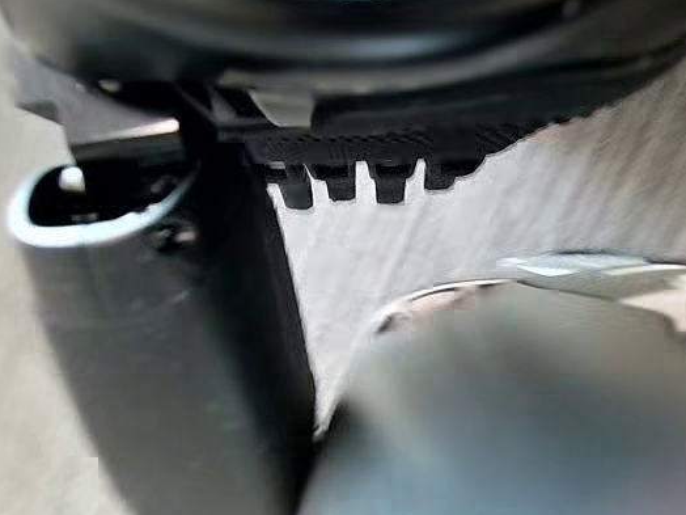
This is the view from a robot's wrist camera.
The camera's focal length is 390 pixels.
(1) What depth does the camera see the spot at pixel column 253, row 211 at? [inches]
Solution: It's roughly 2.5 in from the lens.
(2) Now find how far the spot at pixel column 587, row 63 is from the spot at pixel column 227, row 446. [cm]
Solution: Around 7.4 cm, point to point.
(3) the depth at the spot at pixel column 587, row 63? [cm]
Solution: It's roughly 4.9 cm from the lens.
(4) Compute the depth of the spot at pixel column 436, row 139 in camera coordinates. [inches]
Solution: 2.7 in or so.
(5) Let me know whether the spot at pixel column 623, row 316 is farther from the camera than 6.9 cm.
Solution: Yes.
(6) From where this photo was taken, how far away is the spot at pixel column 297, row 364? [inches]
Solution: Approximately 2.8 in.
